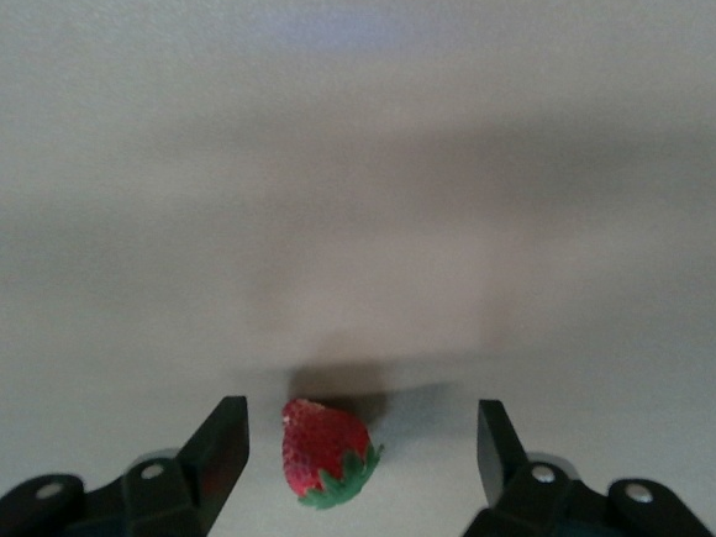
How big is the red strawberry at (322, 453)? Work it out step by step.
True size ≈ 3.3 cm
Opposite edges: (283, 453), (379, 453)
Size in pixels = 379 - 283 = 96 px
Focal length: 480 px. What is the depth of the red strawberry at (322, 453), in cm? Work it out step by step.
Distance from the camera = focal length × true size / size in pixels = 480 × 3.3 / 96 = 16.5 cm
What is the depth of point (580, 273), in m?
0.155
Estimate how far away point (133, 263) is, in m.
0.157
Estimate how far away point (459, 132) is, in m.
0.140
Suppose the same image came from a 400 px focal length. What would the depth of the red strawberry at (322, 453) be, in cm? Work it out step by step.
Distance from the camera = focal length × true size / size in pixels = 400 × 3.3 / 96 = 13.8 cm
